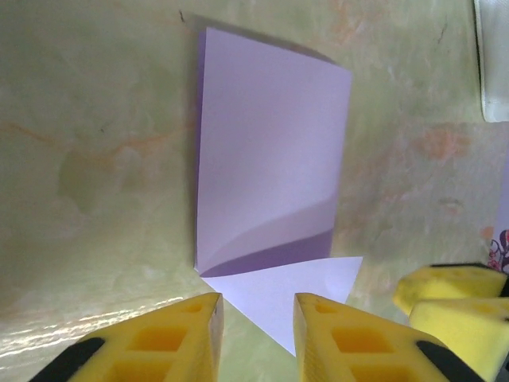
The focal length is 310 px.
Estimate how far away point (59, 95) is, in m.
0.097
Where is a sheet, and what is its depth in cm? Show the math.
Pixel: (271, 151)
Edges: (278, 46), (278, 343)
Size in the image = 343 - 46 = 297 px
Physical size ≈ 16.4 cm
Distance = focal length · physical size / size in the image = 310 · 16.4 / 297 = 17.1 cm
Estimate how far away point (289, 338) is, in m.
0.190
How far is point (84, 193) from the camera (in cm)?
10.6
